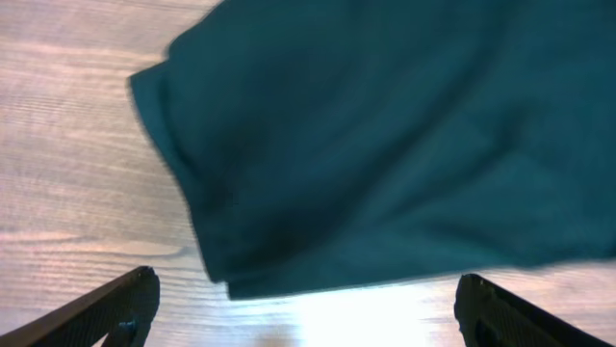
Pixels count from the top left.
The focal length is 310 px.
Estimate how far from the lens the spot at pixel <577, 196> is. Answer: I'd say 265 millimetres.
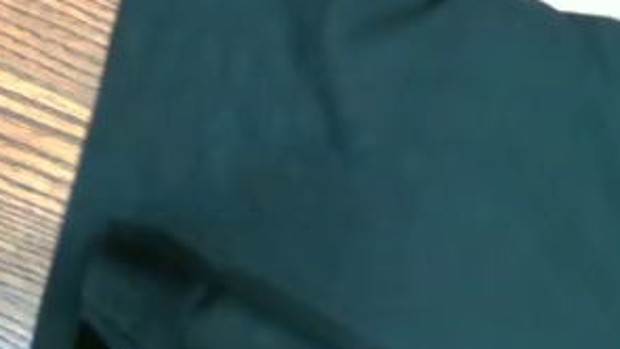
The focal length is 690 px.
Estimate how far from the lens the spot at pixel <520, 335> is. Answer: I'd say 260 millimetres.
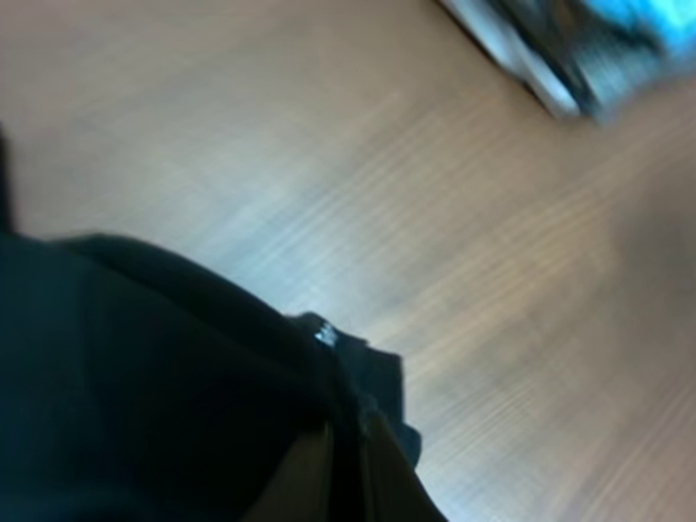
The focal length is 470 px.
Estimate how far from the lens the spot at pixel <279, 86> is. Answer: I'd say 333 millimetres.
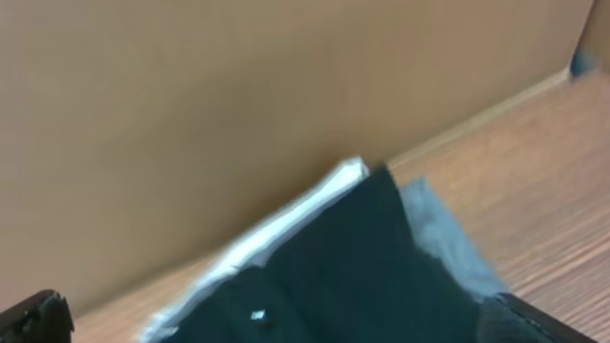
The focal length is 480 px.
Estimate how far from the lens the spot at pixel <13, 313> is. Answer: I'd say 77 millimetres.
